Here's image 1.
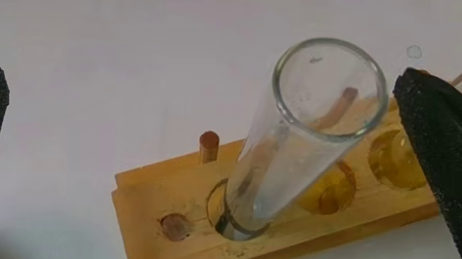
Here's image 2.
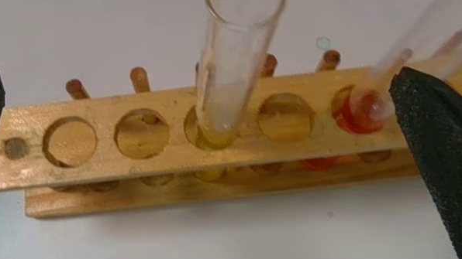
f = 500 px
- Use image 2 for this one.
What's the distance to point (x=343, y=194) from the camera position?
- I'd say 29.4 cm.
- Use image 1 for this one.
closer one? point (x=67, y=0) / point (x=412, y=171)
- The closer one is point (x=412, y=171).
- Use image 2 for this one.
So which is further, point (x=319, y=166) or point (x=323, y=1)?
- That's point (x=323, y=1).
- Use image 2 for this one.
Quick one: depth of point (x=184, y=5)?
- It's roughly 32.6 cm from the lens.
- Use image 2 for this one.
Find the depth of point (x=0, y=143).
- The depth is 20.0 cm.
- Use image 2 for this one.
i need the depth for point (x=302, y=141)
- Its depth is about 21.3 cm.
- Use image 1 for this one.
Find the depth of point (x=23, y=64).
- Maybe 28.7 cm.
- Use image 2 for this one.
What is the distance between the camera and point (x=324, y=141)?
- Point (x=324, y=141) sits about 21.3 cm away.
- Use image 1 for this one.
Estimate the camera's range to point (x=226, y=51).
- 30.0 cm, roughly.
